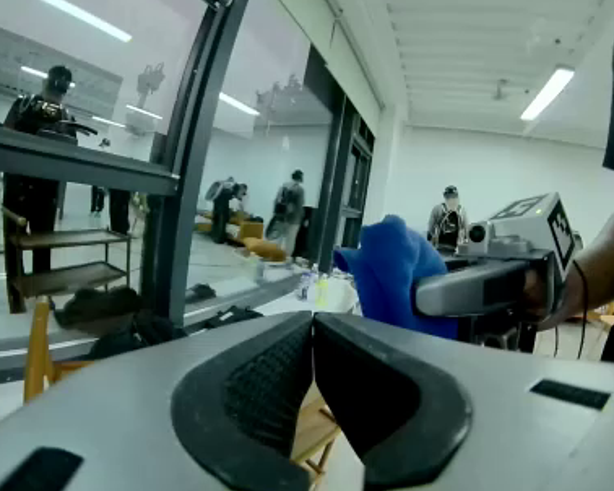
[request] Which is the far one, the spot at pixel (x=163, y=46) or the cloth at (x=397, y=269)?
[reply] The spot at pixel (x=163, y=46)
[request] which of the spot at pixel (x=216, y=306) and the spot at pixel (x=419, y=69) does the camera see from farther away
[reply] The spot at pixel (x=419, y=69)
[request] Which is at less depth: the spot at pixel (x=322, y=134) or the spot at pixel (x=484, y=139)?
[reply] The spot at pixel (x=322, y=134)
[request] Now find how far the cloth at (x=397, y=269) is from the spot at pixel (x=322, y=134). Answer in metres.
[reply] 2.2 m
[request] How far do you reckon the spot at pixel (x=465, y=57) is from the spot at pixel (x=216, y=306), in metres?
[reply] 3.1 m
